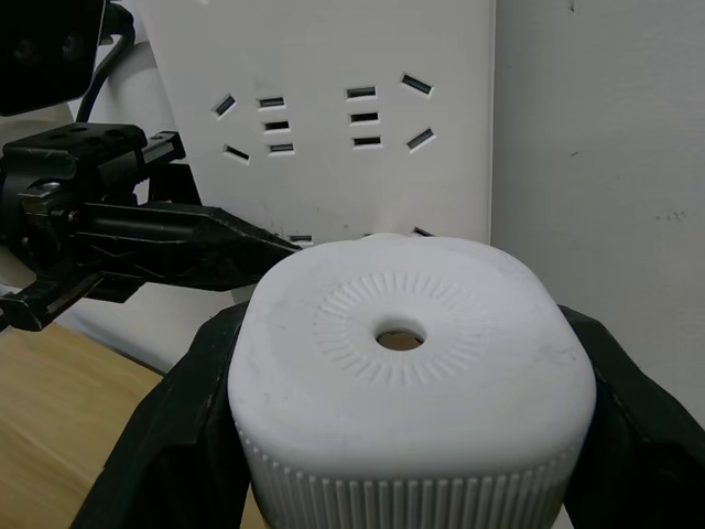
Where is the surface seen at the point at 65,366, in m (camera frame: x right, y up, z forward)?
(-0.275, -0.097, 0.408)

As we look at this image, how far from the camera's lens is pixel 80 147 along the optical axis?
130 mm

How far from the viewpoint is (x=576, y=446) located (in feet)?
0.198

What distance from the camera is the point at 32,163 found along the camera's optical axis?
0.409 feet

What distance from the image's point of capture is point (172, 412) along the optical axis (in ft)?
0.200

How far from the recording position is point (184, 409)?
0.061m

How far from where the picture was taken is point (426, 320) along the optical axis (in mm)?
75

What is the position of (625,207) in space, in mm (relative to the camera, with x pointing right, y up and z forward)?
(100, 21, 155)

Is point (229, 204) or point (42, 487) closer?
point (229, 204)

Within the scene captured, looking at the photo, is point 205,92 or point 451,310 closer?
point 451,310

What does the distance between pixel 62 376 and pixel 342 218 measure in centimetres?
40.0

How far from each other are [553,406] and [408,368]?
0.021 m

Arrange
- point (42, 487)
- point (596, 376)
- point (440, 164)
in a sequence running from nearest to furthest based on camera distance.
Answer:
point (596, 376) → point (440, 164) → point (42, 487)

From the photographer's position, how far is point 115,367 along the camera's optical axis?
1.313 ft

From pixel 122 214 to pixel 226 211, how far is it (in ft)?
0.099

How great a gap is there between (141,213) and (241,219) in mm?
30

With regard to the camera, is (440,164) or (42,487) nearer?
(440,164)

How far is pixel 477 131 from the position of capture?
0.107 metres

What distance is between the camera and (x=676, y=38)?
4.91 inches

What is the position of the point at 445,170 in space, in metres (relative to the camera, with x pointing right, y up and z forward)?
(0.025, 0.025, 0.114)

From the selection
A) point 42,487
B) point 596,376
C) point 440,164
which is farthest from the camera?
point 42,487

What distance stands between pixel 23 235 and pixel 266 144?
8.0 centimetres
